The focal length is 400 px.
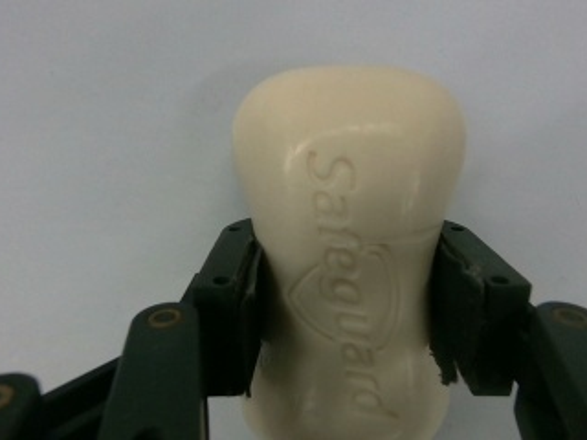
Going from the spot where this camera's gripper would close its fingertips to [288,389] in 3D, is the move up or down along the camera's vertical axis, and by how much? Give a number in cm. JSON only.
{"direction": "down", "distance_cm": 2.9}

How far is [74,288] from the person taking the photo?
12.1 cm

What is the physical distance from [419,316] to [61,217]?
10.3cm

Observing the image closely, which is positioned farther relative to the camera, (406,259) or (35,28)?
(35,28)

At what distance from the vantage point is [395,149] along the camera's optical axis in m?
0.074

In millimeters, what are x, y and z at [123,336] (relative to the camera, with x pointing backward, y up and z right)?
(-122, -35, -51)

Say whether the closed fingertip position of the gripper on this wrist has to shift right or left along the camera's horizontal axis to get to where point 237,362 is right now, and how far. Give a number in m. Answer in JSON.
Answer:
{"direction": "left", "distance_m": 0.025}

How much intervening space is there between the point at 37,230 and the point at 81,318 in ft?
0.095

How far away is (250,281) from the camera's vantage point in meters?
0.079

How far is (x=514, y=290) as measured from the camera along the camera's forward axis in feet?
0.221

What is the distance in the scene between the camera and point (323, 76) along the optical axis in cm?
8.0

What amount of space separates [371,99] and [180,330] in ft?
0.178

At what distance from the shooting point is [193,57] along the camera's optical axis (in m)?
0.110

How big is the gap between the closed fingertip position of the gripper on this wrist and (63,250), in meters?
0.082

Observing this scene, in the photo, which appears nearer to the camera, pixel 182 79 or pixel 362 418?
pixel 362 418

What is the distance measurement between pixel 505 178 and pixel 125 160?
107 millimetres

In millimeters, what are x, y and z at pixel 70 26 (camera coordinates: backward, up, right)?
(-111, 53, -61)

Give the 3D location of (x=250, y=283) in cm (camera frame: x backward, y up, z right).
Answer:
(-7.9, -1.2, -0.8)

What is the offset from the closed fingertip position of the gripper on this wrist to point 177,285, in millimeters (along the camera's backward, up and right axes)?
(-5, -12, -48)

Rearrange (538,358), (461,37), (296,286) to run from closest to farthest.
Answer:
(538,358), (296,286), (461,37)

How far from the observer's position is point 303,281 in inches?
3.20

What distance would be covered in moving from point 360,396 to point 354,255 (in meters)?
0.029

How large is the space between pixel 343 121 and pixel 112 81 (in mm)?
73

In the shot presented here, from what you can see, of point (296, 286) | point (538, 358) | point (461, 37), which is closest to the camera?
point (538, 358)

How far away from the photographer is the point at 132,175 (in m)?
0.115

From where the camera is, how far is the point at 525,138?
10.7 centimetres

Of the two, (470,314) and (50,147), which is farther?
(50,147)
